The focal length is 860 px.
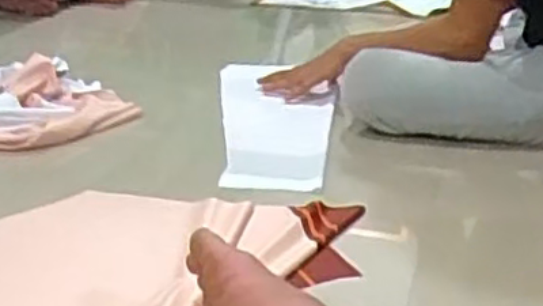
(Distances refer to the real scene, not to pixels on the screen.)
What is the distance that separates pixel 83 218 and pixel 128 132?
0.44m

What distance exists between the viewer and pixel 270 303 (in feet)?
2.23

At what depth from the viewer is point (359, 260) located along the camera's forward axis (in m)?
1.00

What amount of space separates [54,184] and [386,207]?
58.1cm

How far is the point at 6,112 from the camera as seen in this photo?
1388 mm

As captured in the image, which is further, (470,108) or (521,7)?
(521,7)

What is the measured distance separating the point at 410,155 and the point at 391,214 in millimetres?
209

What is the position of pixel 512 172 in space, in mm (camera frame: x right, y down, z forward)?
(345, 27, 1258)

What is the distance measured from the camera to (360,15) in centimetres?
284.5

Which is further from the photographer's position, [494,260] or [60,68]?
[60,68]

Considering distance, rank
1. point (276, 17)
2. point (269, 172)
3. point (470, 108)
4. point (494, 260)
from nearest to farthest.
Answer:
point (494, 260) → point (269, 172) → point (470, 108) → point (276, 17)

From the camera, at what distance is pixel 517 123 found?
1393 millimetres

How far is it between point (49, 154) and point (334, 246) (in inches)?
22.71

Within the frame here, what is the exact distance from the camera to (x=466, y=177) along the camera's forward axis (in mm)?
1257

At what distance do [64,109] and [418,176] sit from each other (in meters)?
0.61

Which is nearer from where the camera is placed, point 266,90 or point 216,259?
point 216,259

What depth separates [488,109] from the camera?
1391 millimetres

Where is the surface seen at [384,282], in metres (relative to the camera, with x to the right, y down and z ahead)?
(0.128, 0.146, 0.985)

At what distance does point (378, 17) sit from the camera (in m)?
2.81

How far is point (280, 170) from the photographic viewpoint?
4.047 ft

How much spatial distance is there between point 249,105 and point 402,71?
32.7 centimetres

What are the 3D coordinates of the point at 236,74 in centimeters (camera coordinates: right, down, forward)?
(-7.1, -16.1, 176.4)

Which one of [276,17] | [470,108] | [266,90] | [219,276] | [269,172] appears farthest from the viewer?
[276,17]
